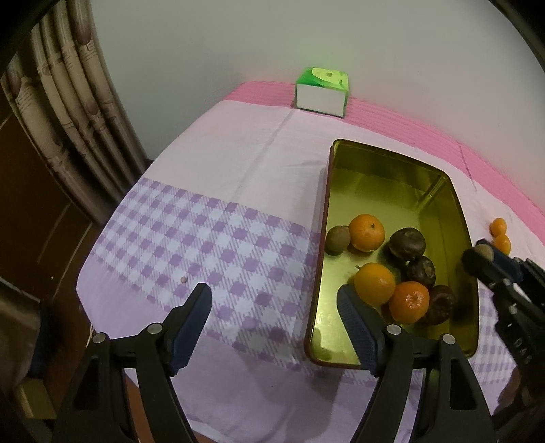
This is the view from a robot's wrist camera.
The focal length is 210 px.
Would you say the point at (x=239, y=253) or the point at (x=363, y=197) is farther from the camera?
The point at (x=363, y=197)
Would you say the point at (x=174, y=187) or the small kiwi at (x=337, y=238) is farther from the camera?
The point at (x=174, y=187)
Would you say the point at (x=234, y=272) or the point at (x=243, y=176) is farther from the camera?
The point at (x=243, y=176)
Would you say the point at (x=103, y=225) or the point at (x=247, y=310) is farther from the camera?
The point at (x=103, y=225)
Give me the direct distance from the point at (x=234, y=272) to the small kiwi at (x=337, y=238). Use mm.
102 millimeters
